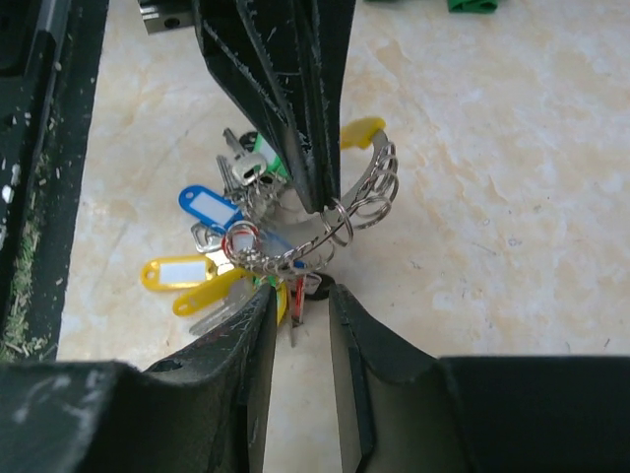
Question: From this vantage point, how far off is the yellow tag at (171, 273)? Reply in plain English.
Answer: Around 25.0 cm.

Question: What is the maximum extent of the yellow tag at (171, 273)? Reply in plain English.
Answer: My estimate is 4.8 cm.

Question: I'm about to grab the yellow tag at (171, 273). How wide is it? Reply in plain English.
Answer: About 2.1 cm across.

